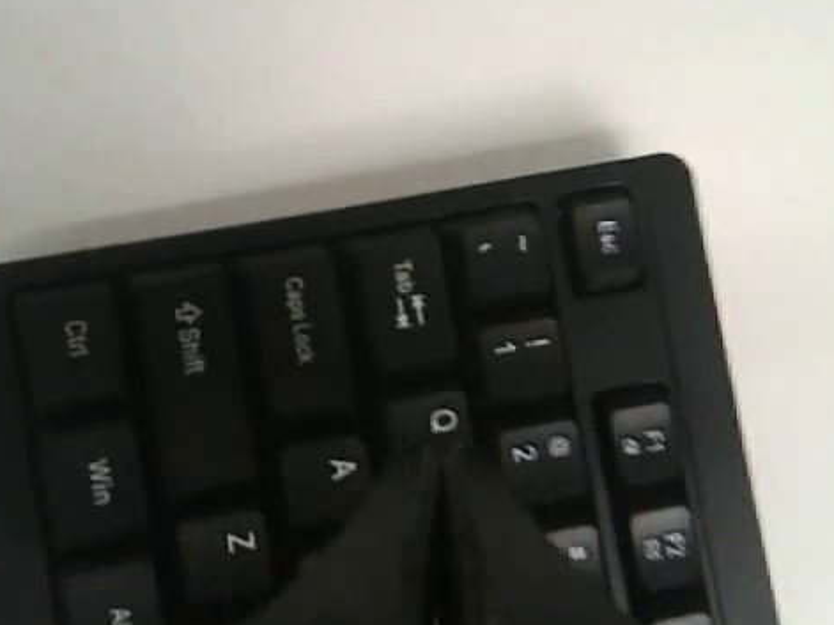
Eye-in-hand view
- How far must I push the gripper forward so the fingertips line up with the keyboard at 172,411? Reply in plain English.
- Looking down the gripper's axis, the fingertips are behind the keyboard at 172,411 by 3.4 centimeters.
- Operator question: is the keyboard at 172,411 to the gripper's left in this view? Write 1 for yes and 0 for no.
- 1
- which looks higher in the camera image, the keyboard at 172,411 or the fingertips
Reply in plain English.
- The keyboard at 172,411 is higher in the camera image.
